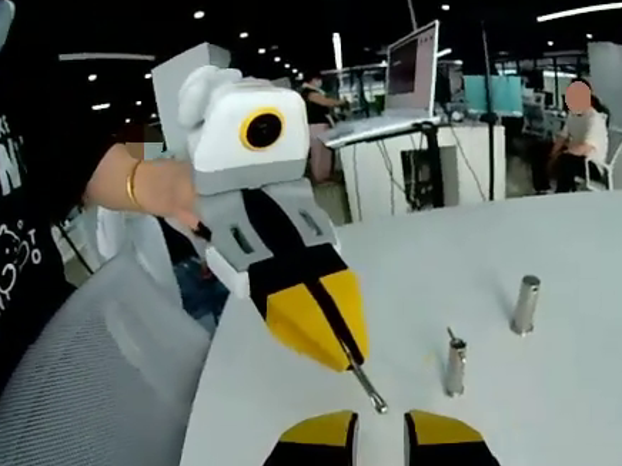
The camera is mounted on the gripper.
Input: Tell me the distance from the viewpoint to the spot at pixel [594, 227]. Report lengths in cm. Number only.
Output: 38.0
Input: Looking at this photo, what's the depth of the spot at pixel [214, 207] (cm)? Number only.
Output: 17.6
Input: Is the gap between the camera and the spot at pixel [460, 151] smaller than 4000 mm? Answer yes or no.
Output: Yes.
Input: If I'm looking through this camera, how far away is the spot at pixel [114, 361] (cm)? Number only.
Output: 25.1
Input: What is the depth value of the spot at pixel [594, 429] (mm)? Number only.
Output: 118
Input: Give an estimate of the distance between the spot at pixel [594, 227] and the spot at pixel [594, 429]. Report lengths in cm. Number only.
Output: 43.9
